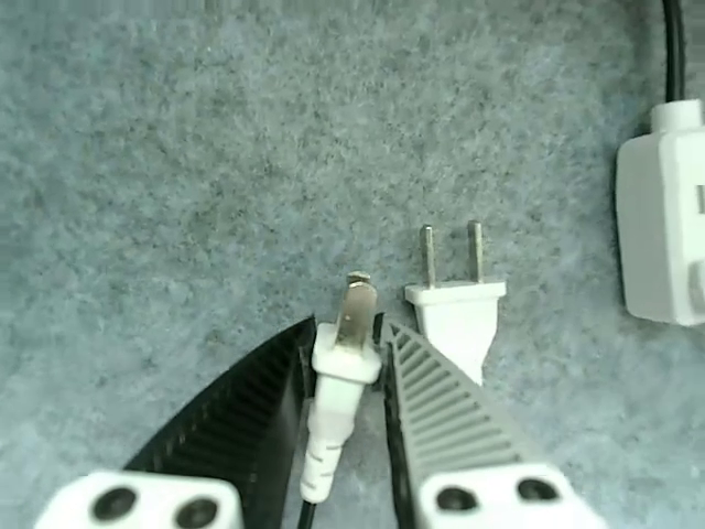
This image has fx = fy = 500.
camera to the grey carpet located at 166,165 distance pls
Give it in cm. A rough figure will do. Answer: 12
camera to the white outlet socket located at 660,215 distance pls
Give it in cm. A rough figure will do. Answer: 12
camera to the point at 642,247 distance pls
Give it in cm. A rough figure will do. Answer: 13
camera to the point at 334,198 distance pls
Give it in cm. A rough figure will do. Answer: 13
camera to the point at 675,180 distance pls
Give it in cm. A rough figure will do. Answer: 12
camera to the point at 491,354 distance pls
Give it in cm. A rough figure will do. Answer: 13
